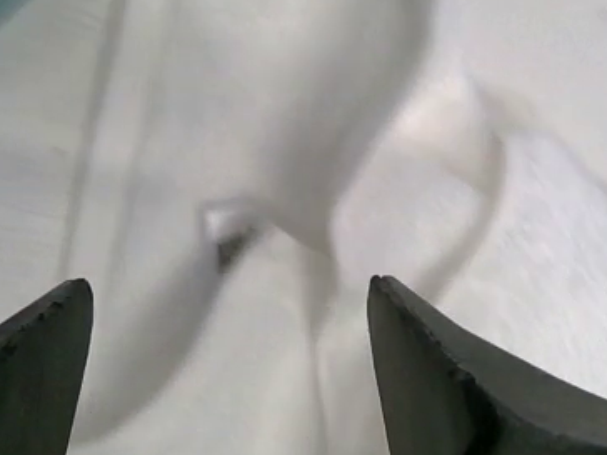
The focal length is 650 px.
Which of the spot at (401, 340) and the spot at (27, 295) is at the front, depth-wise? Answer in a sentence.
The spot at (401, 340) is nearer.
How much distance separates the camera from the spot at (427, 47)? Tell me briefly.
275 mm or so.
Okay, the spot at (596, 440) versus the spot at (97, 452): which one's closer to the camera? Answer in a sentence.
The nearer one is the spot at (596, 440).
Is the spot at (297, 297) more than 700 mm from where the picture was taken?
no
